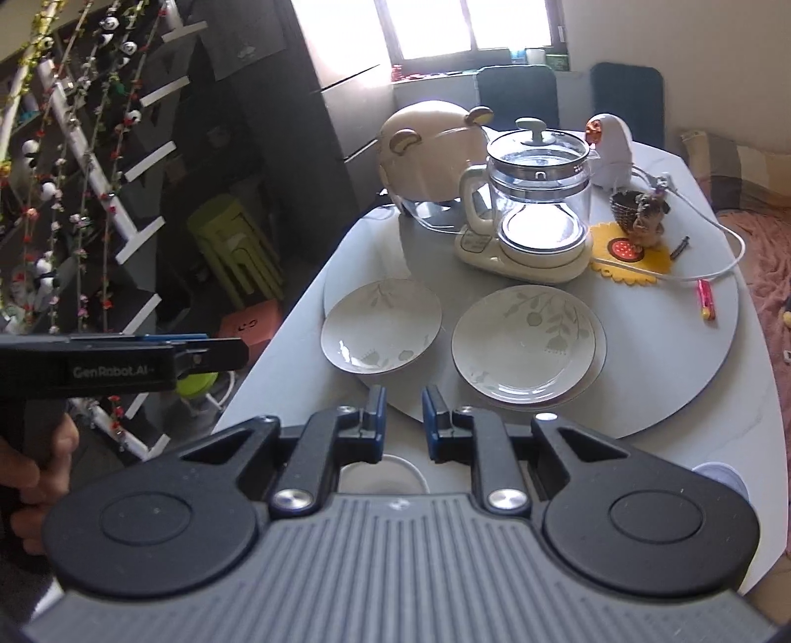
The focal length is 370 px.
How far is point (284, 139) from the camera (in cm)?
150.3
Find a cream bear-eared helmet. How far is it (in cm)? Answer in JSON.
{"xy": [429, 149], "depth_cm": 59.7}
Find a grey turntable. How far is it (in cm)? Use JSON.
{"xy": [691, 356], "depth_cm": 37.6}
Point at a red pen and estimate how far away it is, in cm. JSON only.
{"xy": [705, 305], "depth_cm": 41.2}
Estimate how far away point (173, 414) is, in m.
1.43
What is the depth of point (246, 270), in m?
1.67
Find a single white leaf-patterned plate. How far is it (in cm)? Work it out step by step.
Location: (380, 330)
Edges: (320, 339), (441, 314)
Size in the image = sqrt((441 - 320)^2 + (339 - 314)^2) = 124 px
Physical size: about 18.5 cm
Depth = focal length * physical size / size in the image = 370 * 18.5 / 124 = 55.2 cm
